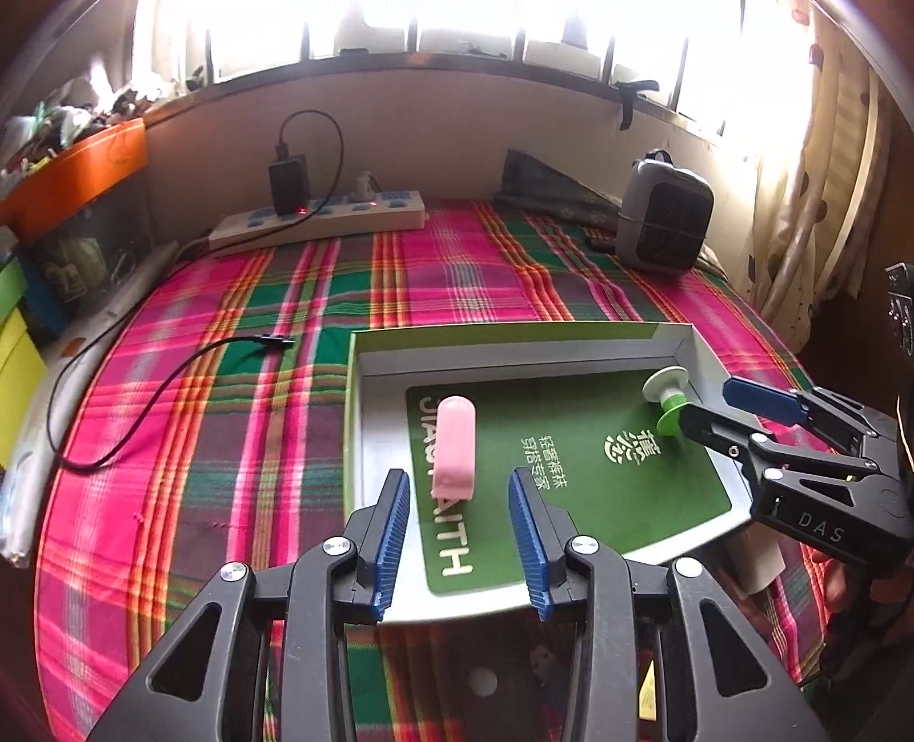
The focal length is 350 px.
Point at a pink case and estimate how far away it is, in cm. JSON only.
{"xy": [455, 426], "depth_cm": 16.1}
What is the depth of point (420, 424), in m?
0.190
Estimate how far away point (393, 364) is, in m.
0.206
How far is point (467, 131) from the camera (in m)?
0.377
